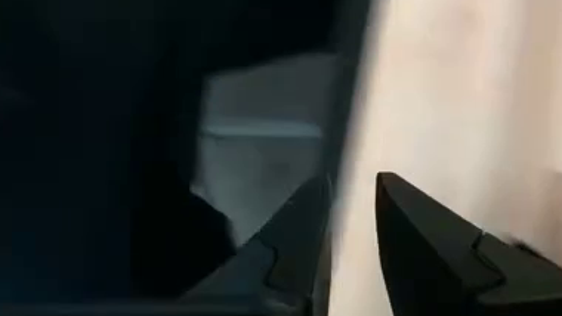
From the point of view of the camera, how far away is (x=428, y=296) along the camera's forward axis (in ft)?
0.250

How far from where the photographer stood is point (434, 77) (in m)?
0.265

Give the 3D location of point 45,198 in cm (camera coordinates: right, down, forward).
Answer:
(-17.9, 3.0, 38.4)

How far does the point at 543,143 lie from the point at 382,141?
0.086m

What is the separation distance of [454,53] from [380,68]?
0.043 meters

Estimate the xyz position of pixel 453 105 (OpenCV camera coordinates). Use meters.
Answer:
(0.096, -0.029, 0.261)

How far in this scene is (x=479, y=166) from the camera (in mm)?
254

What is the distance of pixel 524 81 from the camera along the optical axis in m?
0.246

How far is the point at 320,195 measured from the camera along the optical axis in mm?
92

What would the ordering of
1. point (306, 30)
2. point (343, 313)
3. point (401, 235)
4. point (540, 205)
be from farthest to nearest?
point (306, 30)
point (343, 313)
point (540, 205)
point (401, 235)

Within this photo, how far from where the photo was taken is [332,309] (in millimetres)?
289

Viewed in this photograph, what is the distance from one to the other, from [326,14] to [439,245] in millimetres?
264

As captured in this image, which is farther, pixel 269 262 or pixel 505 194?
pixel 505 194

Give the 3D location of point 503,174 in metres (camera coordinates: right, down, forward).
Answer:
(0.118, 0.009, 0.247)

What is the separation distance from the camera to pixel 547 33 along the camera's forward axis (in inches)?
9.49

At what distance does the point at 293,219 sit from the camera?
84 mm

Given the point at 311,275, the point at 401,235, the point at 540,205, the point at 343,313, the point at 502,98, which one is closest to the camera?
the point at 311,275

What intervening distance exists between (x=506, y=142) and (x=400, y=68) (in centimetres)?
7.2

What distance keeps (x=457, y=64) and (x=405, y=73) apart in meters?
0.029

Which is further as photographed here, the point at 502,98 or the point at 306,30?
the point at 306,30

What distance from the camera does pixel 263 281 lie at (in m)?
0.064

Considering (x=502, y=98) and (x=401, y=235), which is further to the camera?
(x=502, y=98)

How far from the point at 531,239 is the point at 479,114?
2.79 inches
